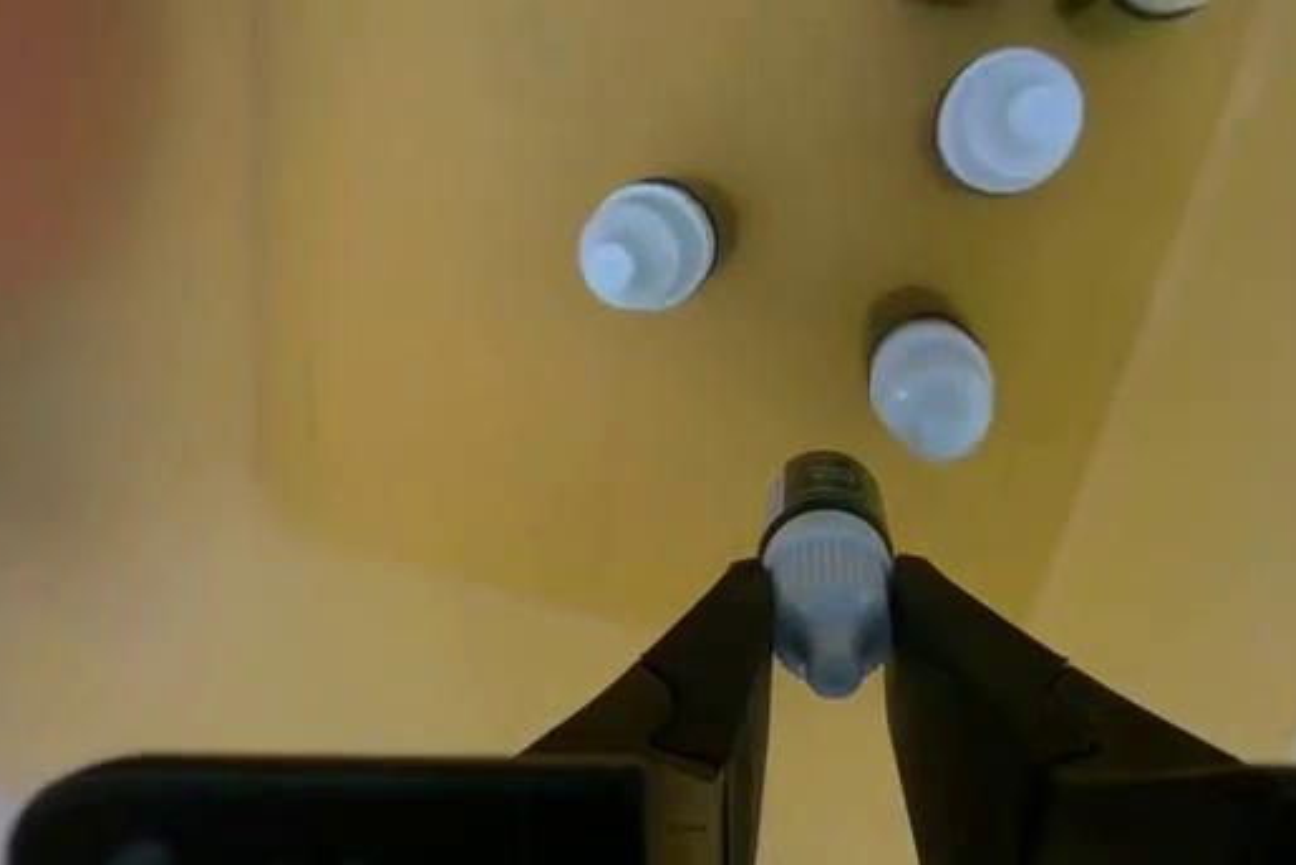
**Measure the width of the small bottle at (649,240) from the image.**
About 1.9 centimeters

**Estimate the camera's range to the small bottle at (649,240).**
About 10.5 centimeters

